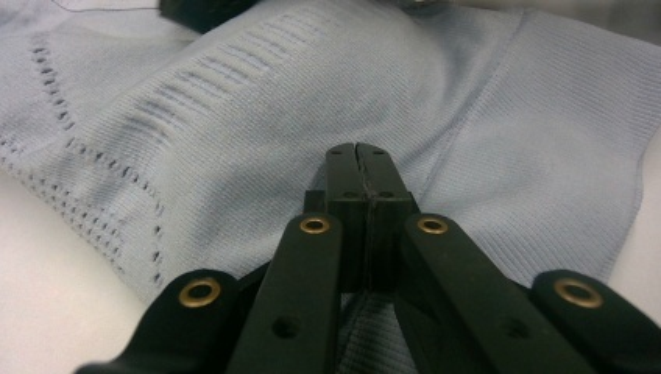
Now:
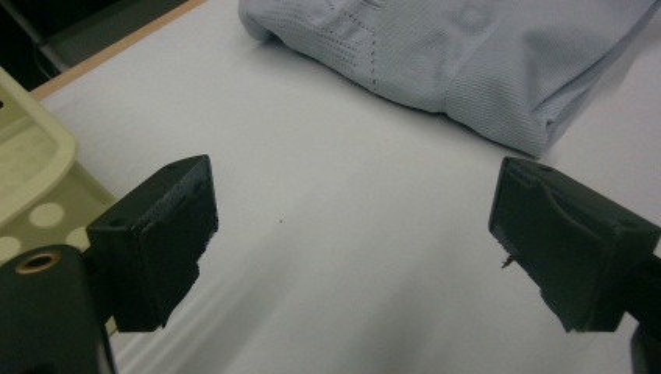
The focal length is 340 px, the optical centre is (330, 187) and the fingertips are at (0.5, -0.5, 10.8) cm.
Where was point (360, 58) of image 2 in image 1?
[131, 259]
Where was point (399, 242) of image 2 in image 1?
out of view
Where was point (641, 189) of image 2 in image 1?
out of view
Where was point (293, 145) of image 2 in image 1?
out of view
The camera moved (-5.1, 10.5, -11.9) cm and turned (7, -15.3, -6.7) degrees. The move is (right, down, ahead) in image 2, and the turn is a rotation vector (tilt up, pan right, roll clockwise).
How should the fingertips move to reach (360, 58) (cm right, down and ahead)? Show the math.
In image 1: (131, 259)
Lens distortion: small
With the camera's turn undone = (131, 259) rotated by (-7, 15.3, 6.7) degrees = (226, 276)
Parallax in y = 276 − 58 = 218 px
Pixels from centre = 276 − 187 = 89 px
Depth = (focal length × move down − pixels from centre × move ahead) ÷ parallax = (340 × 10.5 − 89 × (-11.9)) ÷ 218 = (3570 − (-1059.1)) ÷ 218 = 4629.1 ÷ 218 = 21.2 cm
Right of the camera = (x − centre x) × depth ÷ focal length = (360 − 330) × 21.2 ÷ 340 = 1.9 cm
Down from the camera = (y − centre y) × depth ÷ focal length = (58 − 187) × 21.2 ÷ 340 = -8.0 cm
From the fingertips = (right, down, depth) − fingertips = (1.9, -8.0, 21.2) − (0.5, -0.5, 10.8) = (1.4, -7.5, 10.4) cm
Between the fingers? no
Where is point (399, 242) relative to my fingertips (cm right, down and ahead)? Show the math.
In image 1: out of view, so can't triangulate
Estimated depth ≈ 15.8 cm
Right of the camera = (x − centre x) × depth ÷ focal length = (399 − 330) × 15.8 ÷ 340 = 3.2 cm
Down from the camera = (y − centre y) × depth ÷ focal length = (242 − 187) × 15.8 ÷ 340 = 2.6 cm
From the fingertips = (right, down, depth) − fingertips = (3.2, 2.6, 15.8) − (0.5, -0.5, 10.8) = (2.7, 3.1, 5.0) cm
Between the fingers? no
